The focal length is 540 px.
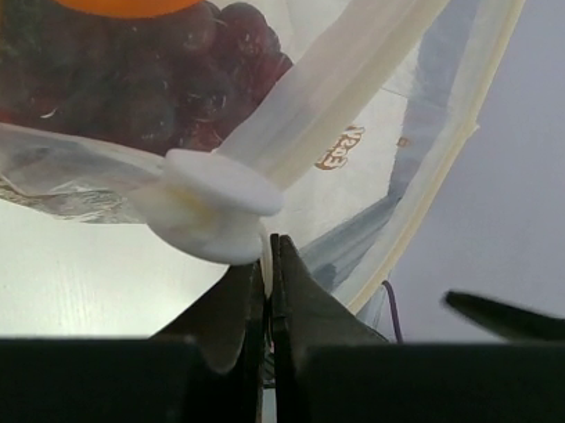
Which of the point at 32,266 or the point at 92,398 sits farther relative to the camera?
the point at 32,266

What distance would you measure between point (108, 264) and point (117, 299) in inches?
1.45

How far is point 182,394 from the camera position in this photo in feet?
0.110

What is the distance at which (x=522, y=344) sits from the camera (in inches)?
1.33

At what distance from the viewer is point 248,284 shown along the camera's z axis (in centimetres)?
10.5

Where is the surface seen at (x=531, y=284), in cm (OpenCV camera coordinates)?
(35.3, 10.3, 77.5)

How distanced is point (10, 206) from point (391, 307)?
2.437ft

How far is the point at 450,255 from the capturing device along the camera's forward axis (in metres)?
0.839

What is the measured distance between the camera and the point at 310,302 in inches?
3.72

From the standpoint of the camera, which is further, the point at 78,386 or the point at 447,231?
the point at 447,231

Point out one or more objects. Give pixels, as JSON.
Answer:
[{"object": "zipper", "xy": [416, 18]}]

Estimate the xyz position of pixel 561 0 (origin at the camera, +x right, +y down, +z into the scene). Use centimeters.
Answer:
(33.1, -25.0, 62.2)

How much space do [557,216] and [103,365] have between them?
2.559 feet

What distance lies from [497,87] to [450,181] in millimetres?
156

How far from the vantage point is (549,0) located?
630mm

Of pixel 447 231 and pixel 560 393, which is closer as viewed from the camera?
pixel 560 393

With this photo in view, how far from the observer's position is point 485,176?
0.760 metres

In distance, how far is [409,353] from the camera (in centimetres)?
3.4
